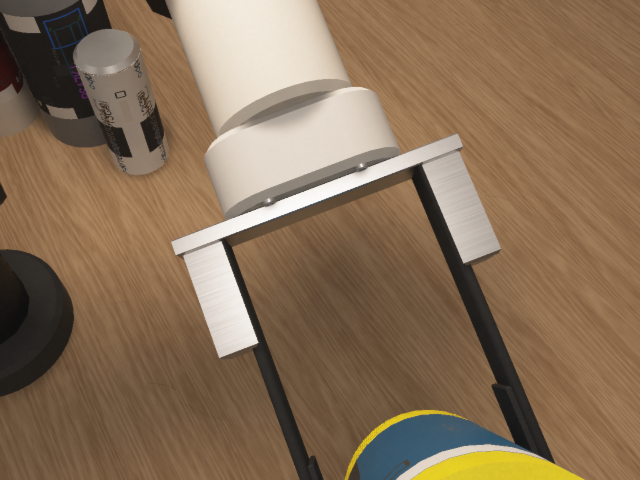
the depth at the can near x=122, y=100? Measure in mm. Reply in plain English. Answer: The distance from the camera to the can near x=122, y=100 is 552 mm.
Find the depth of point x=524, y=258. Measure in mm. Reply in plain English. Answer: The distance from the camera to point x=524, y=258 is 588 mm.
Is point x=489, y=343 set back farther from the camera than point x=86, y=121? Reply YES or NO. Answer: NO
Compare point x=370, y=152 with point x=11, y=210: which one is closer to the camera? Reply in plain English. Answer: Of point x=370, y=152 and point x=11, y=210, the shallower in depth is point x=370, y=152.
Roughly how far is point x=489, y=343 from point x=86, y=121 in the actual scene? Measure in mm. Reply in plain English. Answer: The distance separating point x=489, y=343 and point x=86, y=121 is roughly 504 mm.
